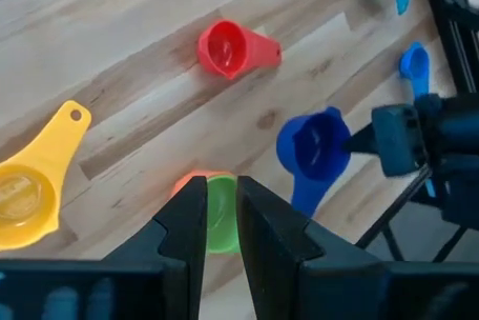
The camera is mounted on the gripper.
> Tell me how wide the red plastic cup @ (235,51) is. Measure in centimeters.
about 6 cm
